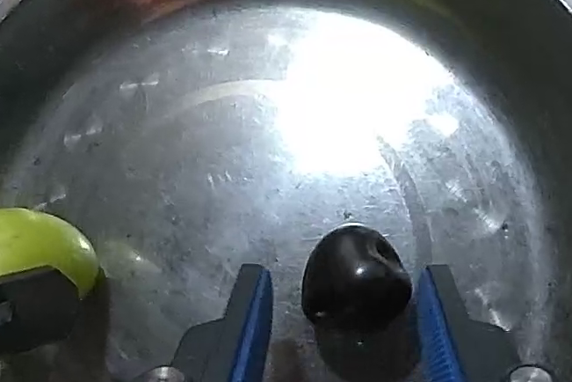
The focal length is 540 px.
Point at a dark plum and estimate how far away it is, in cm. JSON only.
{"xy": [357, 286], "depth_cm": 11.8}
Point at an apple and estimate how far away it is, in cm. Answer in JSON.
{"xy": [9, 248], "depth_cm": 11.6}
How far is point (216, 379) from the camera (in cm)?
8.2
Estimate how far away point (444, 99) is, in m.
0.158
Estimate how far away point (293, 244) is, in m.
0.151
